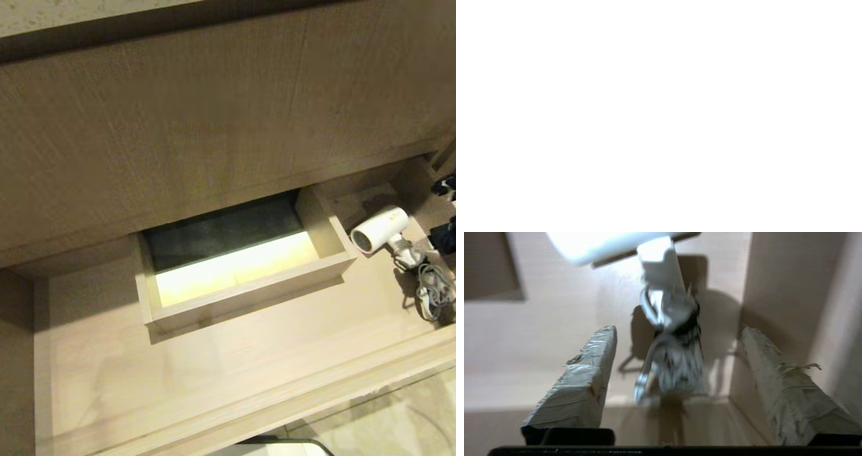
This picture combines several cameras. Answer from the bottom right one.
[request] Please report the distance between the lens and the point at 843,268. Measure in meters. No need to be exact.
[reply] 0.22 meters
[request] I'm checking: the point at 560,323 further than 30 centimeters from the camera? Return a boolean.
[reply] true
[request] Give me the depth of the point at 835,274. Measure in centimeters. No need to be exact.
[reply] 22 centimeters
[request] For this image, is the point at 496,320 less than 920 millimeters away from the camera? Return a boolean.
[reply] true
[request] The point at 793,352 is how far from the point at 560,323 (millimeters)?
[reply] 485 millimeters
